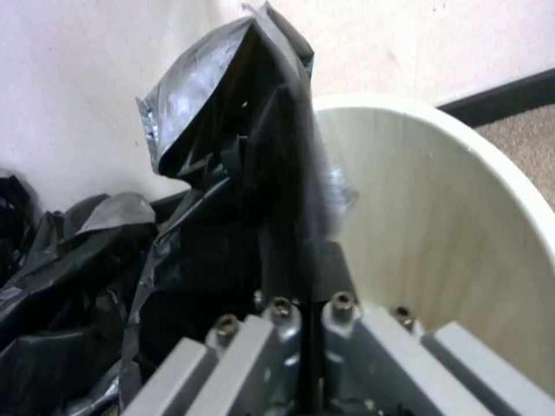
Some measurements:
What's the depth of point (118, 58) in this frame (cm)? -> 44.1
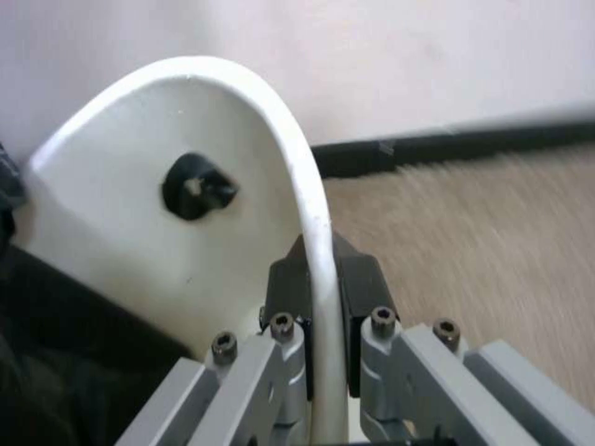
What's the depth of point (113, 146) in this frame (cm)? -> 19.2
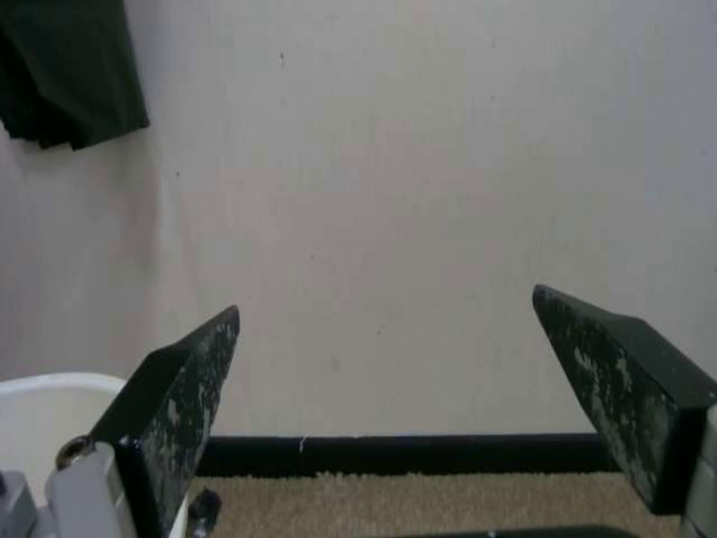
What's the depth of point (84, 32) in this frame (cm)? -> 35.4
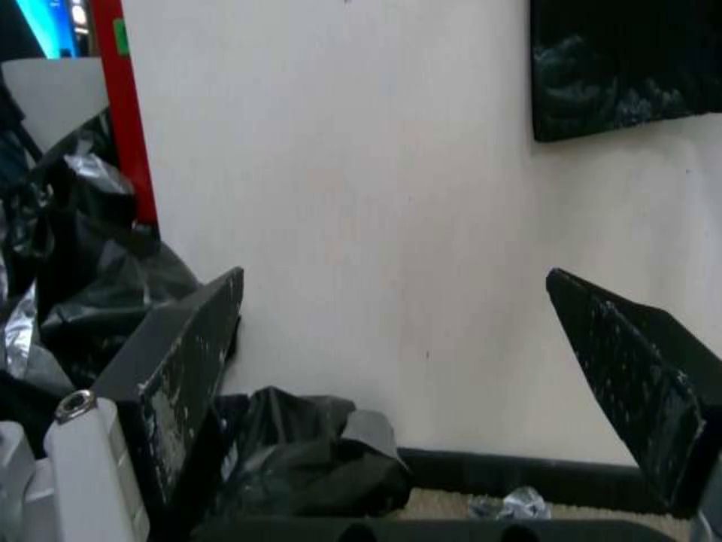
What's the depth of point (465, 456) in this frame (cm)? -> 52.4
